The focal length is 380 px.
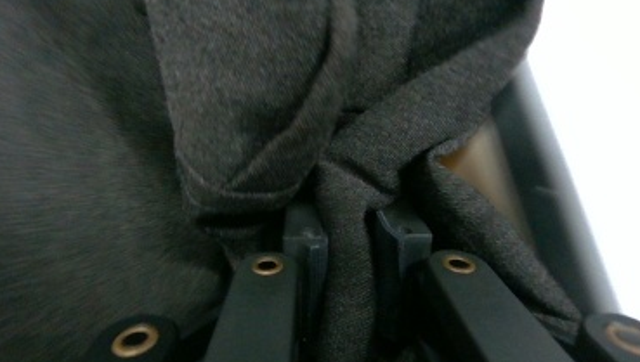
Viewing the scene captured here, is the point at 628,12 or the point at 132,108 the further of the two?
the point at 628,12

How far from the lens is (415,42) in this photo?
0.095 m

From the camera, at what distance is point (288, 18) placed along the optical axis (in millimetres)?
76

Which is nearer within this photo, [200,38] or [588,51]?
[200,38]

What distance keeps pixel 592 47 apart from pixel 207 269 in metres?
0.201

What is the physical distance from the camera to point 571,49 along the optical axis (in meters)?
0.181

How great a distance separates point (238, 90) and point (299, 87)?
0.013 meters

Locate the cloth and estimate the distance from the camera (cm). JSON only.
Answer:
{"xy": [349, 231], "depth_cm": 8.1}

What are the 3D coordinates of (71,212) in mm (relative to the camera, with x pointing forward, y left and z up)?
(100, 68, -9)

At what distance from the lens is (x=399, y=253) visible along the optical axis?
0.240 ft

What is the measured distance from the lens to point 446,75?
0.084 metres

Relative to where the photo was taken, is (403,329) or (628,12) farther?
(628,12)

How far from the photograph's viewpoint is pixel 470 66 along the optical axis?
0.277 feet

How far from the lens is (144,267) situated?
0.103m

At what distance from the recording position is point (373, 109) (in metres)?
0.088

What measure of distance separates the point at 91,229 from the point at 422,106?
0.304 feet

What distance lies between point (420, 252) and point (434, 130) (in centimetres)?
2.8

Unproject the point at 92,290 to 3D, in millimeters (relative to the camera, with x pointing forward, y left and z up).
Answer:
(100, 62, -30)
